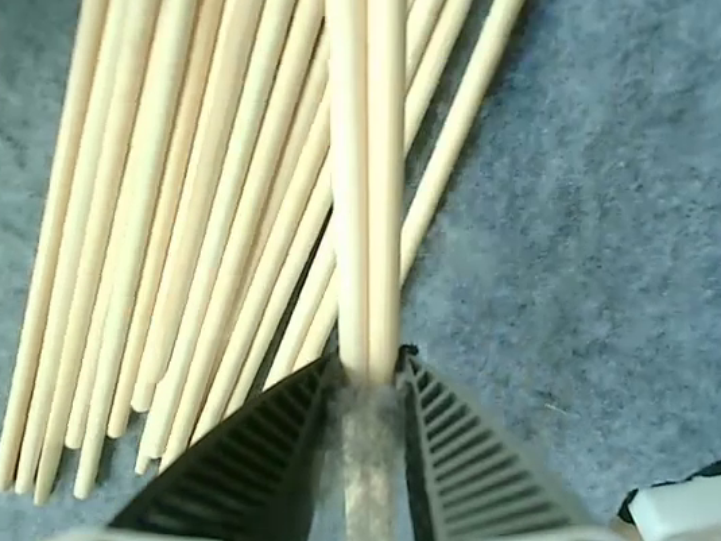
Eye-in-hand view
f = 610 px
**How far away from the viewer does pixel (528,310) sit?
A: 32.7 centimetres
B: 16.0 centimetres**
B

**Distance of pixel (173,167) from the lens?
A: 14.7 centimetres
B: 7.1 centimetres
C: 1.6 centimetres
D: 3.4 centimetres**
A

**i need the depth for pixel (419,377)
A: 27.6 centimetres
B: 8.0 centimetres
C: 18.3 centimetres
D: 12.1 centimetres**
D

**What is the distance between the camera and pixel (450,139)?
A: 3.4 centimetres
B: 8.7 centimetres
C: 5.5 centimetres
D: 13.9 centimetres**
D

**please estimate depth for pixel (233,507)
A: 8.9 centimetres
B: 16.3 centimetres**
A

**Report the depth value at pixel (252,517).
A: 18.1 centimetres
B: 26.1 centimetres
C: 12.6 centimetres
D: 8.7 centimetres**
D

